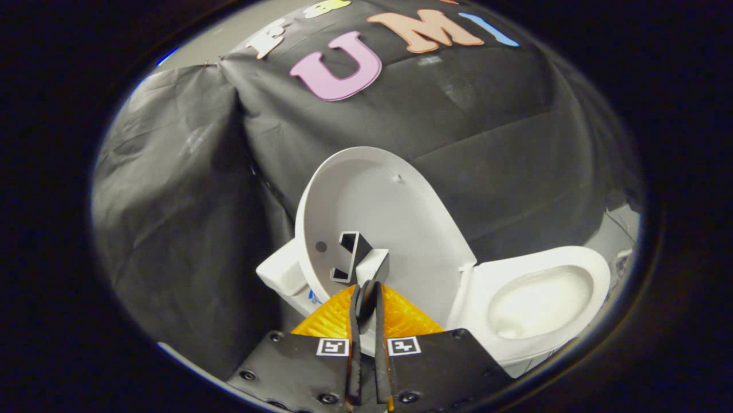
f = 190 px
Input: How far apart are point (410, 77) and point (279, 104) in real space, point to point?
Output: About 0.505 metres
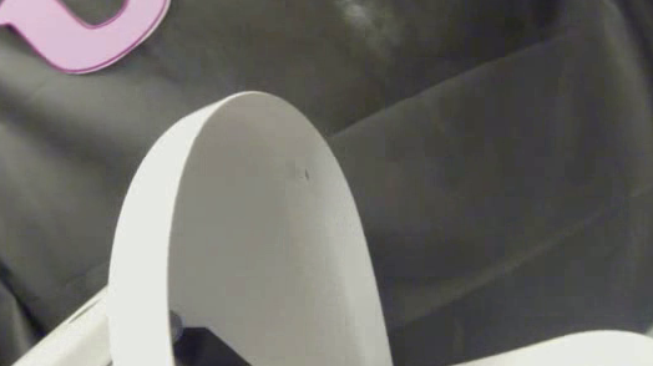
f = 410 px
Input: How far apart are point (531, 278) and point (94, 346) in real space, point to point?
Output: About 0.698 metres
